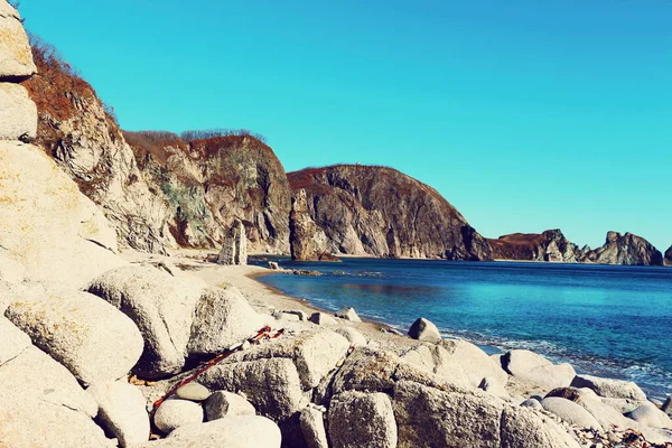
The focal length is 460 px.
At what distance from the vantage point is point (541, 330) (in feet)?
98.7

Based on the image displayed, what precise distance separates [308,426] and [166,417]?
1.97 metres

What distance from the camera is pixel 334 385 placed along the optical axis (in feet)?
22.5

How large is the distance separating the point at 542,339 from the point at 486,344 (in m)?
4.98

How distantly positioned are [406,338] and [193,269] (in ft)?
118

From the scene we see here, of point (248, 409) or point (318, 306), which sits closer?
point (248, 409)

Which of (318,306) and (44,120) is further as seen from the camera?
(44,120)

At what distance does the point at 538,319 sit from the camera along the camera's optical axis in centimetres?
3544

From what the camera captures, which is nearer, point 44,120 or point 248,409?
point 248,409

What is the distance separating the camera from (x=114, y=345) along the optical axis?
21.4 ft

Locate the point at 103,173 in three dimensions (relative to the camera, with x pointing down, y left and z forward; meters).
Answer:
(-6.84, 31.18, 62.28)

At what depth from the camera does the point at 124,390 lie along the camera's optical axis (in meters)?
6.34

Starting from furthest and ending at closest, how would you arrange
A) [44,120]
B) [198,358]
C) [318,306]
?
[44,120] > [318,306] > [198,358]

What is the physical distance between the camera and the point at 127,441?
575 centimetres

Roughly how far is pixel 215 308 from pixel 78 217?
3771mm

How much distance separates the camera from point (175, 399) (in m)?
7.02

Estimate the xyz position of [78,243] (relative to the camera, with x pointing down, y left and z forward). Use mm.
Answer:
(388, 5091, 9195)

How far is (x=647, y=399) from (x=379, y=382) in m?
13.7

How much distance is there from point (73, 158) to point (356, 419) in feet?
212

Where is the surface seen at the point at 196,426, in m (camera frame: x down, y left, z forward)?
(2.57, 1.77, 5.89)

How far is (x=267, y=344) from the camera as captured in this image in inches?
293

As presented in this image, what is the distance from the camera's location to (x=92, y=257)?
9.22 m

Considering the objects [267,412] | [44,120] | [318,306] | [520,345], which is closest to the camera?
[267,412]
